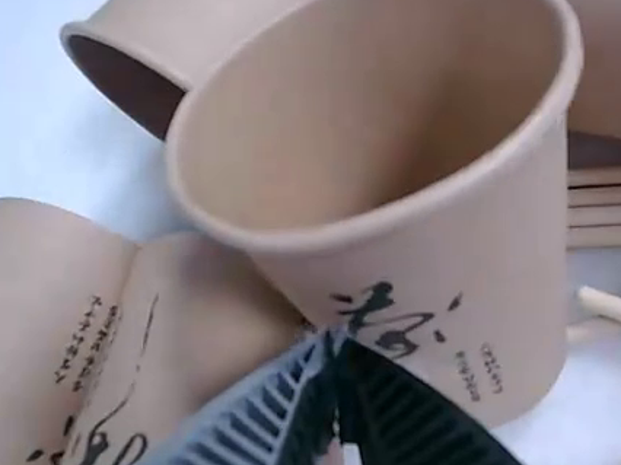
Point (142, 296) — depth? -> 6.3 inches
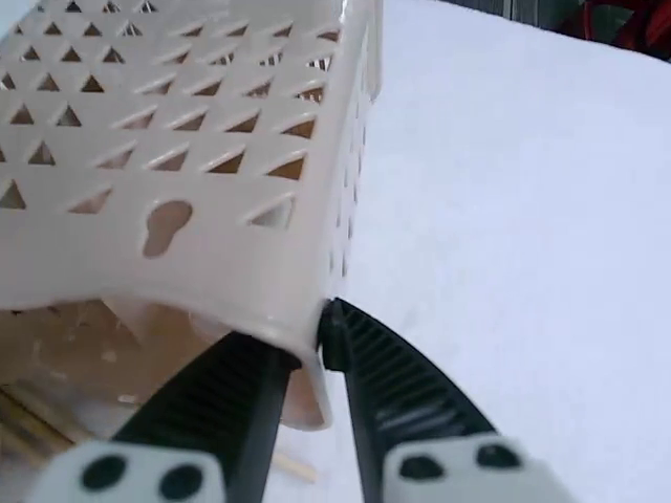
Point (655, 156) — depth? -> 11.8 inches
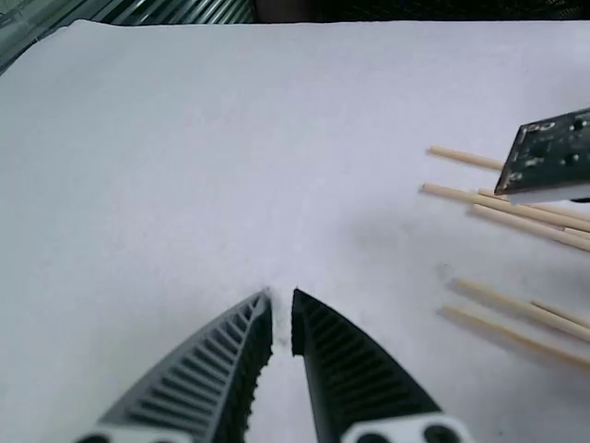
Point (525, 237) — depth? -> 9.6 inches
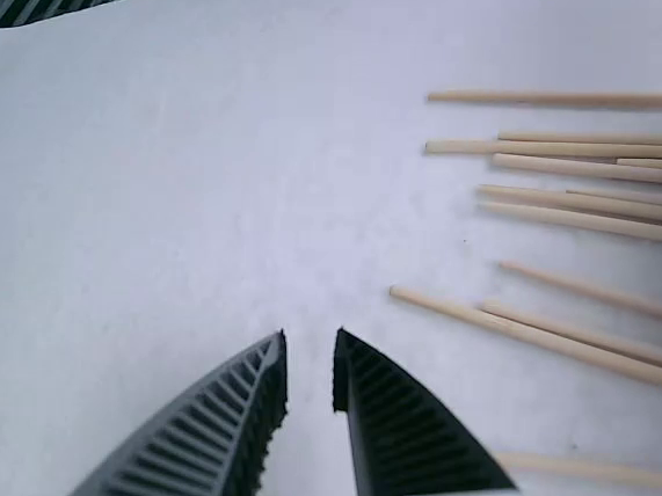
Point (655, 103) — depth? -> 9.6 inches
